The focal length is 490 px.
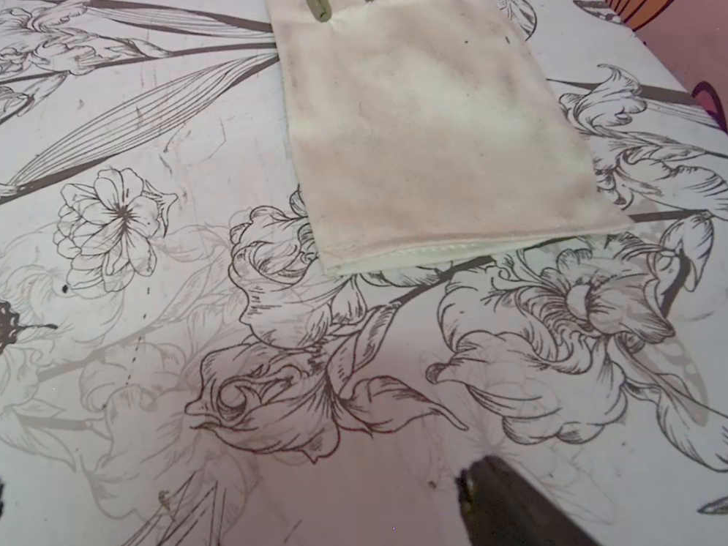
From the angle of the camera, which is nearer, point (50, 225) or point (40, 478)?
point (40, 478)

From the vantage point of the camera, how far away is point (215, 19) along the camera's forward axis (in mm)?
301

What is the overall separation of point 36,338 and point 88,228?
0.053m

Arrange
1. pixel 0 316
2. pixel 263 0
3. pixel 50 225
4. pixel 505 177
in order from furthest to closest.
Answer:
pixel 263 0 > pixel 505 177 > pixel 50 225 > pixel 0 316

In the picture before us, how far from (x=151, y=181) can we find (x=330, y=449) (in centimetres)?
13.9

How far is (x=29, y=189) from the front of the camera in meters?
0.207

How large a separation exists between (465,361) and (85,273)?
0.515ft

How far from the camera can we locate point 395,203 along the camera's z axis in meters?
0.234

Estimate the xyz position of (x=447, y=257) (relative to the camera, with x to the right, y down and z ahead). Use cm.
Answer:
(3.2, -0.8, 22.8)

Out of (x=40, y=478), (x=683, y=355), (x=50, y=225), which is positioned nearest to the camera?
(x=40, y=478)

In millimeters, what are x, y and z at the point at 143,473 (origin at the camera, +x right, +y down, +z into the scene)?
(-74, 63, 161)

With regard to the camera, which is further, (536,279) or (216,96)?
(216,96)

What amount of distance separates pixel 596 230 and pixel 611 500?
9.6 cm

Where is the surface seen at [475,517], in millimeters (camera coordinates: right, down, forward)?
(19, 43, 109)

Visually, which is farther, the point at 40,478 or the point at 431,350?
the point at 431,350

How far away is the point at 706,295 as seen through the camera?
245 millimetres

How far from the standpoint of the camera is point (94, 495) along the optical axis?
15.4 cm

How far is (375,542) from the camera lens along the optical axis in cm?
17.0

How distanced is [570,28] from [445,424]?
0.253 meters

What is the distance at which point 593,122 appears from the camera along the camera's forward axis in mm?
288

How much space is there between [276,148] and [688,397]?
186 millimetres

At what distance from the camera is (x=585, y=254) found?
9.63 inches

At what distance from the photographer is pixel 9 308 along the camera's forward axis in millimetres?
176
